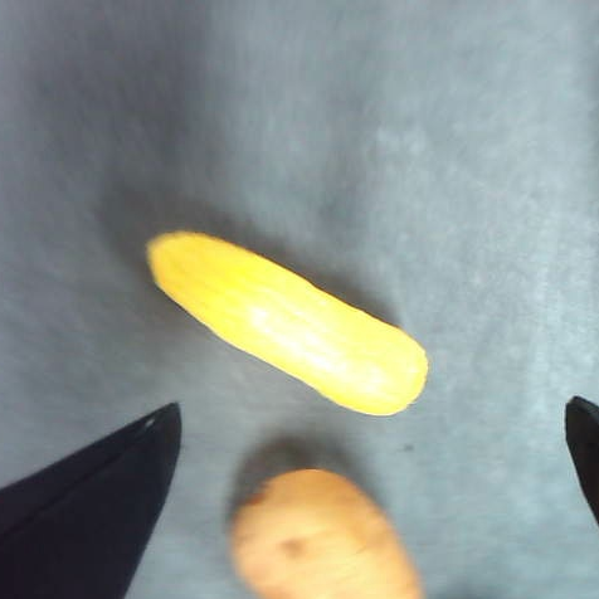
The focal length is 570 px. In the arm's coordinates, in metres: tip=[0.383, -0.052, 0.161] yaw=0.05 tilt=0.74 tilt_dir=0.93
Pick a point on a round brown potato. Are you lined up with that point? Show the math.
Round brown potato: at (311, 541)
Going straight down, the gripper lands at: (210, 416)
Gap right in the image ≈ 0.029 m
Gap up in the image ≈ -0.048 m
Image right, in the arm's axes = (cos(yaw), sin(yaw)) = (cos(0.05), sin(0.05)) = (0.999, 0.050)
Image up, in the arm's axes = (-sin(yaw), cos(yaw)) = (-0.050, 0.999)
Move = gap right × image right + gap up × image up = 0.029 × (0.999, 0.050) + (-0.048) × (-0.050, 0.999) = (0.031, -0.047) m
Target = tip + move = (0.383, -0.052) + (0.031, -0.047) = (0.414, -0.099) m
Length of the move = √(0.031² + (-0.047)²) = 0.056 m
Lined up (within 0.02 m)? 0.056 ≥ 0.02, so no
